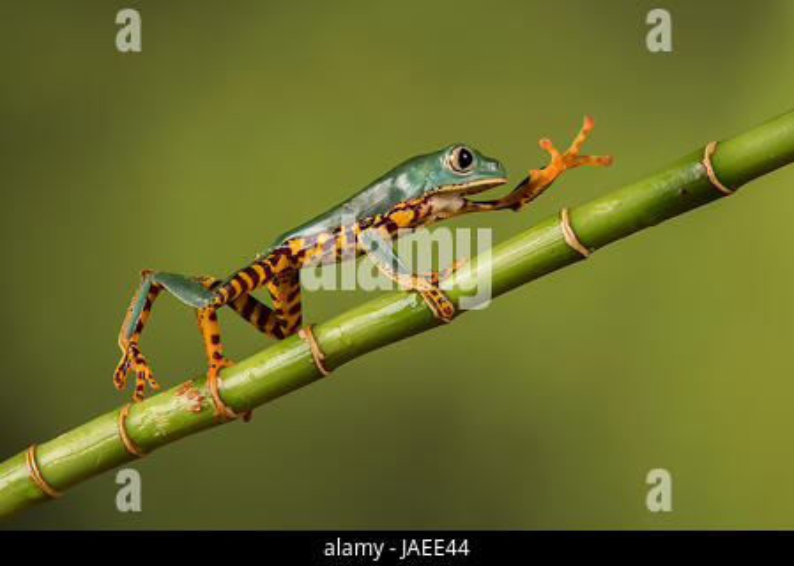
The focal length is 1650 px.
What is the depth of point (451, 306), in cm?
32.4
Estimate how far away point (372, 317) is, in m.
0.330
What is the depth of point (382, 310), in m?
0.329
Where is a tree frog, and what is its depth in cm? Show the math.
Position in the image: (340, 244)
Opposite edges: (121, 347), (591, 128)
Size in pixels = sqrt((591 - 121)**2 + (347 - 128)**2) = 519 px
Physical size ~ 10.7 cm
Depth = focal length * physical size / size in pixels = 1650 * 10.7 / 519 = 34.0 cm
